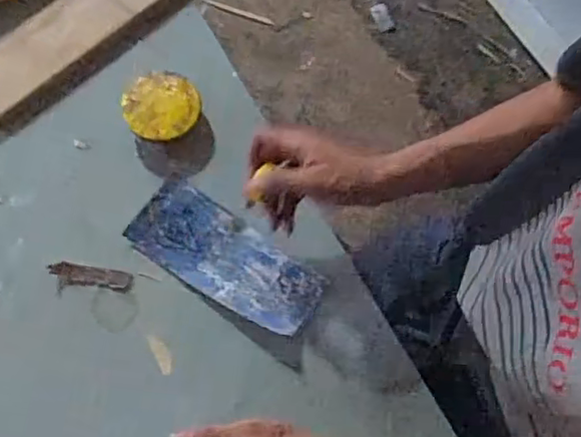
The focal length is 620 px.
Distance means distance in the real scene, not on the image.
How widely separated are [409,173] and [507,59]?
1383 mm

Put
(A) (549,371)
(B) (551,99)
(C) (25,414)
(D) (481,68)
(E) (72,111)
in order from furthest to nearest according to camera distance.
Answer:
(D) (481,68)
(E) (72,111)
(C) (25,414)
(B) (551,99)
(A) (549,371)

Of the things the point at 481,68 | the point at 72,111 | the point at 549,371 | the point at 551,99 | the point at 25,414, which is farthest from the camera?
the point at 481,68

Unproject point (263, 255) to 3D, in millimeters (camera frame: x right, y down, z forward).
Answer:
(-28, 39, 658)

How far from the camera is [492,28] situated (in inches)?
70.26

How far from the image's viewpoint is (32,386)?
23.89 inches

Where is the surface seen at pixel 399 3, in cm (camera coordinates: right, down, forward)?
(31.9, -63.1, 182.9)

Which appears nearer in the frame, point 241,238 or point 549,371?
point 549,371

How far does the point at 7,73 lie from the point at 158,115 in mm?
184

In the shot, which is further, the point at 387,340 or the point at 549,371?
the point at 387,340

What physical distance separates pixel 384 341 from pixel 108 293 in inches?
11.22

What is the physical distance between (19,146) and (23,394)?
264mm

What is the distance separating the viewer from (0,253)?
0.65 metres

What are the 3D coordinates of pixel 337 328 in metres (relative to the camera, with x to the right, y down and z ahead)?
(0.047, 0.111, 0.631)

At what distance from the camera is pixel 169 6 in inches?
28.69

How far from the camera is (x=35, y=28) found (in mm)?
722

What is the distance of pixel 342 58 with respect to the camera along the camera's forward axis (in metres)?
1.78

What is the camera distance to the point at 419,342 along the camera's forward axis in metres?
0.74

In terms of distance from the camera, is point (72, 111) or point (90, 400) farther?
point (72, 111)

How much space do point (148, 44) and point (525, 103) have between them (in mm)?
427

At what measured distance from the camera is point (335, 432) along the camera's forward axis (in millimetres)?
603

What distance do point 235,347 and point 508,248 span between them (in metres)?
0.29

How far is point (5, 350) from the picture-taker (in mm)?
613
